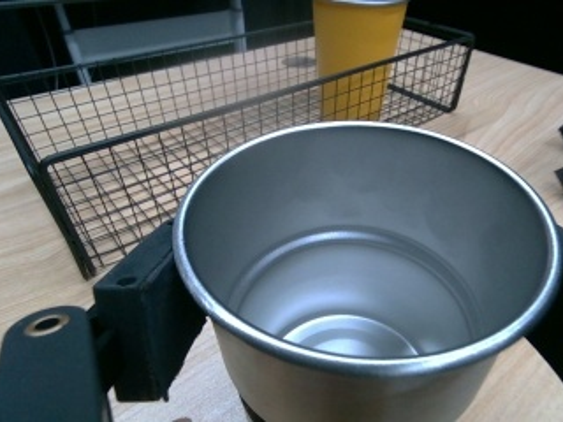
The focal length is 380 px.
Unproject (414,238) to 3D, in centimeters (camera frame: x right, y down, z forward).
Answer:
(3.9, 0.8, 11.0)

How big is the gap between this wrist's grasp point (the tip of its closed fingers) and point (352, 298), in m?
0.03

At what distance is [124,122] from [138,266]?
0.36m

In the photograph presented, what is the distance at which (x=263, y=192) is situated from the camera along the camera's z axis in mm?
99

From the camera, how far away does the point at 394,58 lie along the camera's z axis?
0.29 m

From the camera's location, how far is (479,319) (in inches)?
3.48

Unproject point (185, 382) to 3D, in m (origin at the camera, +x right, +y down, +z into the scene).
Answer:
(-0.045, 0.081, 0.185)

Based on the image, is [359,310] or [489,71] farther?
[489,71]

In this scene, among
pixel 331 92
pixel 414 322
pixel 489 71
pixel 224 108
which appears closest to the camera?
pixel 414 322

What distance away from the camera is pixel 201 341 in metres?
0.20

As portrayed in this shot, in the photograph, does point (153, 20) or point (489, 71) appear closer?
point (489, 71)

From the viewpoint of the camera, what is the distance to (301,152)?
9.8 centimetres

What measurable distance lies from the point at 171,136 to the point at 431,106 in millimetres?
273

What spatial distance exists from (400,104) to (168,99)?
0.839 feet

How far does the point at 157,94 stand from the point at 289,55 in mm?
203

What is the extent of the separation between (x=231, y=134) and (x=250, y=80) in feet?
0.47

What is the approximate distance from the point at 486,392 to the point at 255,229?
14.5 centimetres

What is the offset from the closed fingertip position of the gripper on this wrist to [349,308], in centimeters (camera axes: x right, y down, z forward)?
(0.3, 2.6, 1.8)

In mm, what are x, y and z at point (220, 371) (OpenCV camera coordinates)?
(-29, 78, 187)

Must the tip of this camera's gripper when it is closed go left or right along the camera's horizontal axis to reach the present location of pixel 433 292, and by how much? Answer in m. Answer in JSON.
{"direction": "right", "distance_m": 0.024}

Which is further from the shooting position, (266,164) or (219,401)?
(219,401)

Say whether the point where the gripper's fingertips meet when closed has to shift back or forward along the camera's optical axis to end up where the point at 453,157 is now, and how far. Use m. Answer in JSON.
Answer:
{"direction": "back", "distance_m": 0.022}

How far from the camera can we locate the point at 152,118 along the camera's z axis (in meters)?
0.40

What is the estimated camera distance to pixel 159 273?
0.07 m

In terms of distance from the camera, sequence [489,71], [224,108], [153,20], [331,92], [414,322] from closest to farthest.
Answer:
[414,322]
[224,108]
[331,92]
[489,71]
[153,20]

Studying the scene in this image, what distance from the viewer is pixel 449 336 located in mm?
99

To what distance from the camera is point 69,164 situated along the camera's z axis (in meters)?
0.33
